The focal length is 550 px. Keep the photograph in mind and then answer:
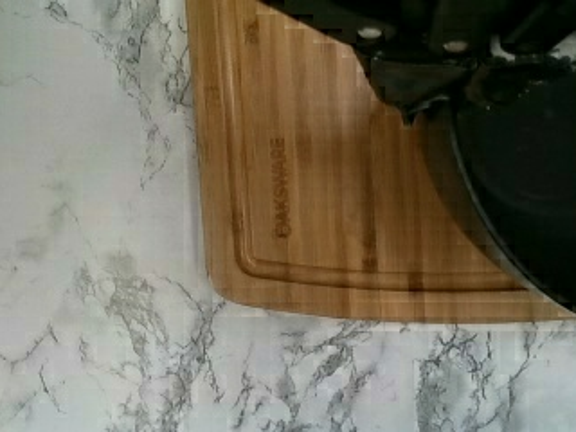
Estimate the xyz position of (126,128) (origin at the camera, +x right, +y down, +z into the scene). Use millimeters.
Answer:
(-86, -47, 305)

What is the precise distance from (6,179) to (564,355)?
12.27 inches

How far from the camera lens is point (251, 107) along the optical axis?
0.901 feet

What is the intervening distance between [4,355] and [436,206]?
0.250 metres

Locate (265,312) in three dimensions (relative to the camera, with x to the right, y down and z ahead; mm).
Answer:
(-12, 51, 297)

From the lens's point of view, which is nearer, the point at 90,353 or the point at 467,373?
the point at 467,373

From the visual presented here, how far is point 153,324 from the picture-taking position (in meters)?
0.307

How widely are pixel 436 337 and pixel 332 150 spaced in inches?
4.39

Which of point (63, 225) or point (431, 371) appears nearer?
point (431, 371)

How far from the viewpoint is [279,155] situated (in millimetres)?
273

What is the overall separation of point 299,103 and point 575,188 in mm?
134

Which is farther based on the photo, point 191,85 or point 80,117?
point 80,117

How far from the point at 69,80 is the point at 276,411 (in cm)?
21.0

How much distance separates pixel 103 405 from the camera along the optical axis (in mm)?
314

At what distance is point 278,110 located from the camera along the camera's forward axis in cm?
27.3

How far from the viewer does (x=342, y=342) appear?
0.292 metres

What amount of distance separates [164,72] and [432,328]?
0.195 m

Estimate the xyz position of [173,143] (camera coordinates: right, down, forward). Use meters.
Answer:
(-0.061, -0.039, 0.301)

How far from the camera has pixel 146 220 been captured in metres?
0.305

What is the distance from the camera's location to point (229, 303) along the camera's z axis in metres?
0.300

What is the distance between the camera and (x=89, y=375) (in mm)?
315
